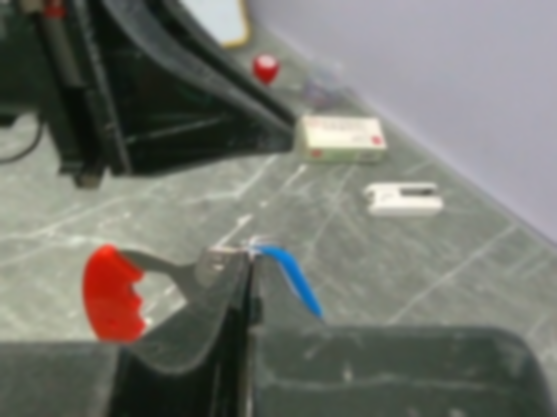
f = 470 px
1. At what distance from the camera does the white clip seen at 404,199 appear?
I'd say 613 millimetres.
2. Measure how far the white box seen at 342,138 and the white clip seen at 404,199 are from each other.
Roughly 116 millimetres in a straight line.
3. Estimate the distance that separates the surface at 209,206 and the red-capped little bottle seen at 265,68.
Roughly 197 millimetres in a straight line.
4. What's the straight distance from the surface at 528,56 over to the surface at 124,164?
That's roughly 535 millimetres.
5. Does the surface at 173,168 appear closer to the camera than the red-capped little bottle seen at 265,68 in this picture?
Yes
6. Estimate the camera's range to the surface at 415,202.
Maybe 615 millimetres.
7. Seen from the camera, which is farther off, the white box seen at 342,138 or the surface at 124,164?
The farther one is the white box seen at 342,138.
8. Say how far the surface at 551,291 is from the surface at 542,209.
117 millimetres
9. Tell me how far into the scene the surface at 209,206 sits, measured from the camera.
I'd estimate 572 millimetres.
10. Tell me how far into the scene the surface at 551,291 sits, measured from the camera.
Estimated at 625 millimetres.
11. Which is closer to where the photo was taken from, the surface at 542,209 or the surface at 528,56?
I'd say the surface at 528,56.
